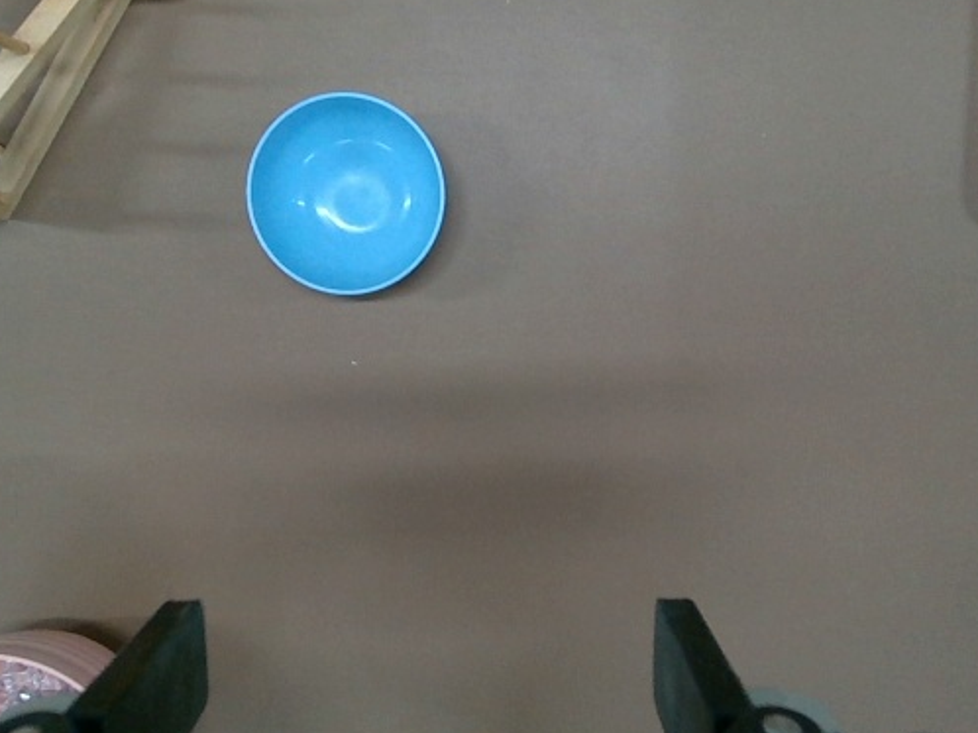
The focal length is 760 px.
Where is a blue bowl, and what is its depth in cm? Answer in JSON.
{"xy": [344, 177], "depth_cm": 54.6}
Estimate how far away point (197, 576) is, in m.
0.604
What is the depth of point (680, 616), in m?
0.138
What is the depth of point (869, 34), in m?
0.533
